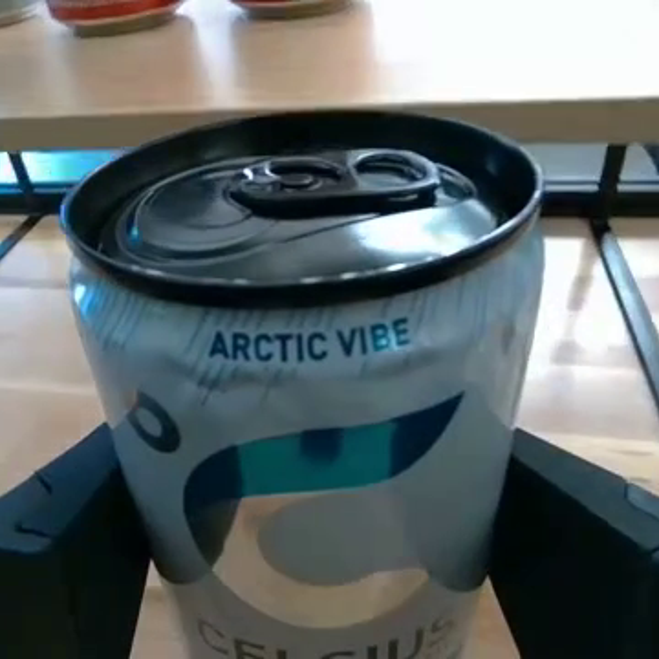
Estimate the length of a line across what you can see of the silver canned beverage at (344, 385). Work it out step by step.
Real size ~ 4.8 cm
Endpoints: (97, 385), (520, 385)
Size in the image = 520 - 97 = 423 px
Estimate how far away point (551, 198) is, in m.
0.38
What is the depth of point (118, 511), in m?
0.08
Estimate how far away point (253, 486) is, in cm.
6.4
